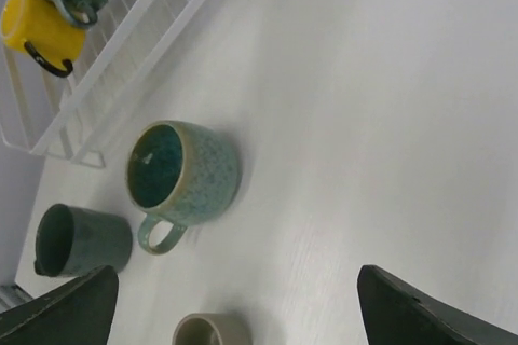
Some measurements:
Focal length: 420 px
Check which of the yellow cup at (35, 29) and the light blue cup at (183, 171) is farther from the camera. yellow cup
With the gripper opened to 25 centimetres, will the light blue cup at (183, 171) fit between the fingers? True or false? True
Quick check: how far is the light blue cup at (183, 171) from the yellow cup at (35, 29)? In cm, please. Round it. 35
